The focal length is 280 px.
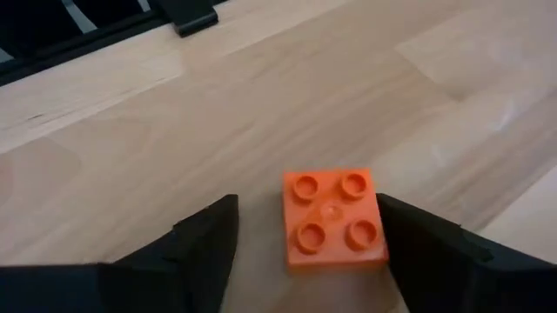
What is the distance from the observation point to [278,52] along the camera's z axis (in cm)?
15.9

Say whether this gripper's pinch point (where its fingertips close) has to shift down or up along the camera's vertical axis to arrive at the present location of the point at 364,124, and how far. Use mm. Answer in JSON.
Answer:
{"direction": "up", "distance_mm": 34}

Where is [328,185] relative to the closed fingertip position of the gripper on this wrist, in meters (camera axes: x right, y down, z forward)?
(0.006, -0.009, -0.011)

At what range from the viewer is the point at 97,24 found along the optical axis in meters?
0.167

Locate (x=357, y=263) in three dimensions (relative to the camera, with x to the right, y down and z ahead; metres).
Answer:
(0.024, 0.034, 0.089)

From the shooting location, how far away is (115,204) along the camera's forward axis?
0.113m

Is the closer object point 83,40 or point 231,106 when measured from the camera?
point 231,106

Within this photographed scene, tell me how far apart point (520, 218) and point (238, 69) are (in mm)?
147

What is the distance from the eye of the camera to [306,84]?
0.147 m

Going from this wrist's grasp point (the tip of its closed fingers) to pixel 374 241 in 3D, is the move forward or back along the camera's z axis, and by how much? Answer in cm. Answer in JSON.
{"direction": "back", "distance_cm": 2.2}

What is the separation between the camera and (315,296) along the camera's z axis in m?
0.098

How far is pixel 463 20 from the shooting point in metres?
0.177

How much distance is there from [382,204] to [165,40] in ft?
0.486

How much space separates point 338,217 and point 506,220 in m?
0.076

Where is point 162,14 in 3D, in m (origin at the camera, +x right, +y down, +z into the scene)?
(-0.073, -0.088, 0.171)

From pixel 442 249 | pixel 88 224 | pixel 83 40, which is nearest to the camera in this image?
pixel 442 249

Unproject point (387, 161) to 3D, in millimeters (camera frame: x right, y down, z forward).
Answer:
(48, 2, 125)

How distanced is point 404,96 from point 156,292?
0.459 ft

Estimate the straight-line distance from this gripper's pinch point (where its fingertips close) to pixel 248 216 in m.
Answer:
0.024

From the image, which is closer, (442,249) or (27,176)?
(442,249)

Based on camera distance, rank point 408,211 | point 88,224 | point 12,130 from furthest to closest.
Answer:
point 12,130
point 88,224
point 408,211

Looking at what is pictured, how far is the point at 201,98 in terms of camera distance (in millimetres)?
141

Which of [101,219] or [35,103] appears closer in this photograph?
[101,219]

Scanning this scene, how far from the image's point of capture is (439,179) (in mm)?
121

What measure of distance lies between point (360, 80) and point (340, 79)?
0.035ft

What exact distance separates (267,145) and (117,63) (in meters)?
0.098

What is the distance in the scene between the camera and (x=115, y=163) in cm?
12.2
